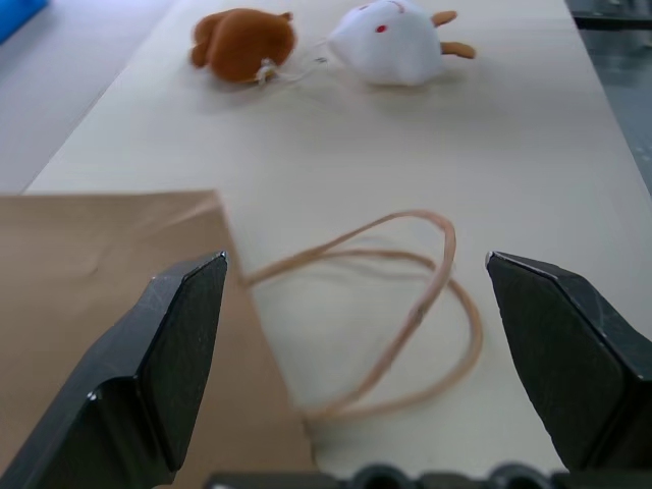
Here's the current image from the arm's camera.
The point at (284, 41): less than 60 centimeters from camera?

Yes.

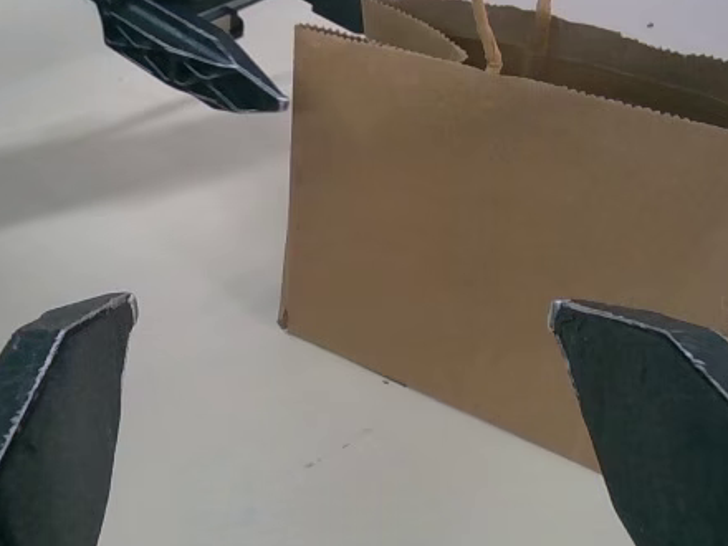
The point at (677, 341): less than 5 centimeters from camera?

No.

